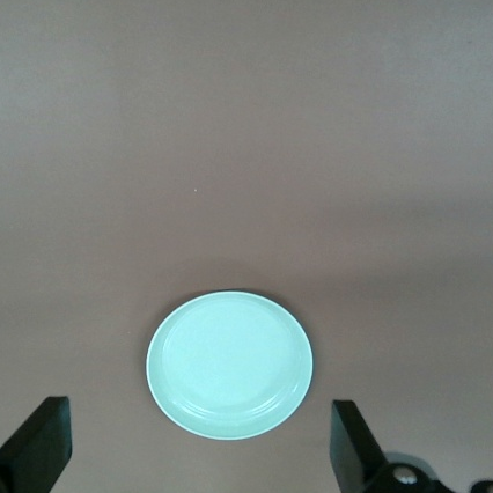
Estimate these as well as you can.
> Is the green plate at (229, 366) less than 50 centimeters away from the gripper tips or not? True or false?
True.
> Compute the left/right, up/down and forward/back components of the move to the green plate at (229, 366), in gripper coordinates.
0.9 centimeters right; 13.2 centimeters down; 37.7 centimeters forward.
